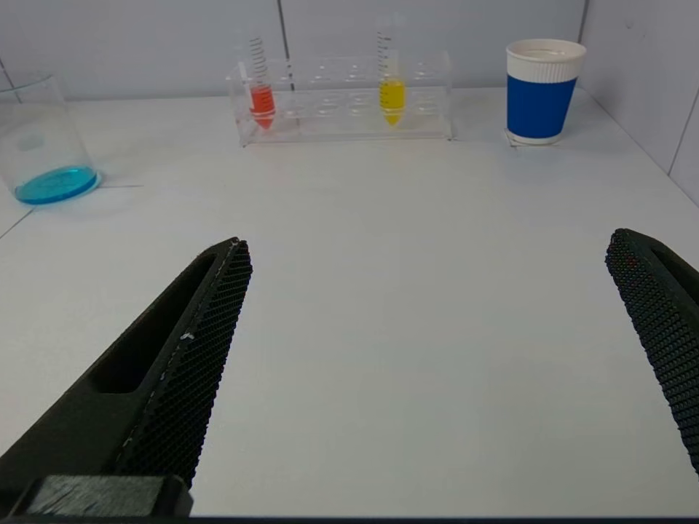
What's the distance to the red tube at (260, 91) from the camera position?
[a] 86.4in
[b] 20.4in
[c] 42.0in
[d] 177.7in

[b] 20.4in

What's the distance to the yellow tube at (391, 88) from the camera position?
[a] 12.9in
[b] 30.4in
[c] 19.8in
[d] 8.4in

[c] 19.8in

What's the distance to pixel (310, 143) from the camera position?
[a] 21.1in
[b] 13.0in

[a] 21.1in

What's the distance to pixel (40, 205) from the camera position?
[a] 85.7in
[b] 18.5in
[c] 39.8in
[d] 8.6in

[b] 18.5in

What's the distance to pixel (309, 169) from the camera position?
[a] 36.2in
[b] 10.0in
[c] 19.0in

[c] 19.0in

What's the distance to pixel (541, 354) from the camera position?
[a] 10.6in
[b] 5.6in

[a] 10.6in

